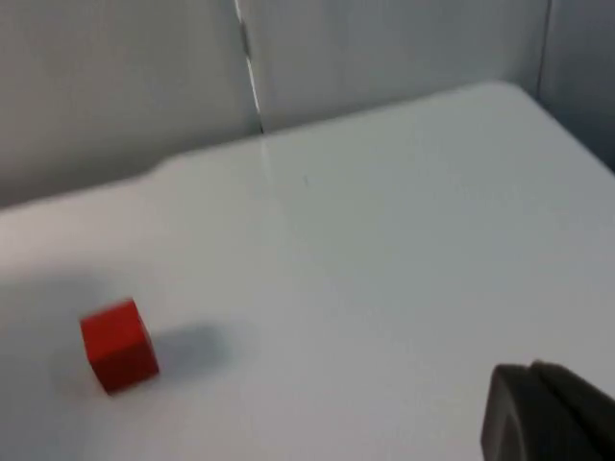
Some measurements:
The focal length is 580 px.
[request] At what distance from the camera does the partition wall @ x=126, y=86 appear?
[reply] about 74.3 centimeters
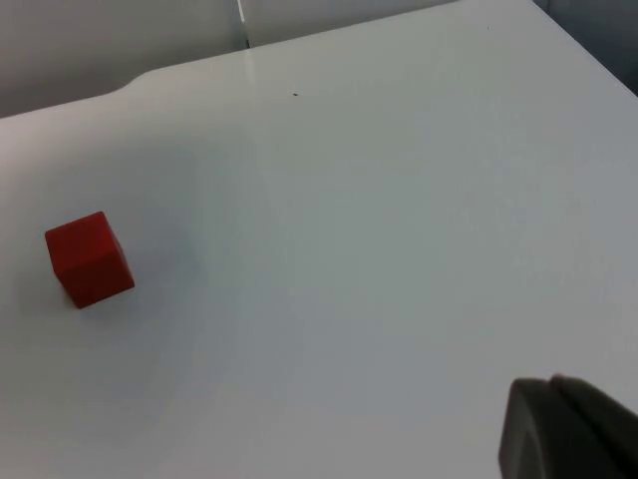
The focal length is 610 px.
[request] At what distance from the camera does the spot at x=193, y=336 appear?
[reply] about 48.2 centimeters
